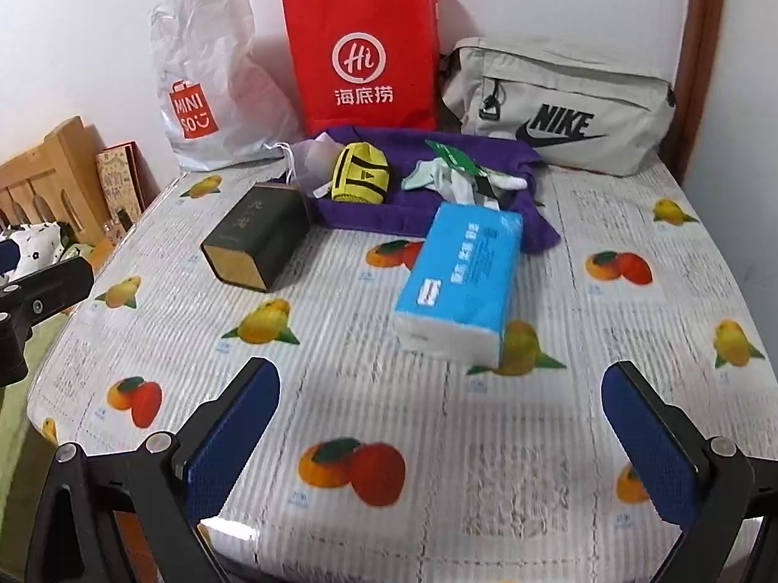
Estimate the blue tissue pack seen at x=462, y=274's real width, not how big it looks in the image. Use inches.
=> ~3.5 inches
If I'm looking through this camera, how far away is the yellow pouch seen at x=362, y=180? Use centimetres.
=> ~47.3 centimetres
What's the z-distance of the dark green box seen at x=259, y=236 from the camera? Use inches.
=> ~14.4 inches
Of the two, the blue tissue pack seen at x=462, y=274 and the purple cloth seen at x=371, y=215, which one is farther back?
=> The purple cloth
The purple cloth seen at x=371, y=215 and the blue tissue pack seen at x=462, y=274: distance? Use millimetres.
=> ~167 millimetres
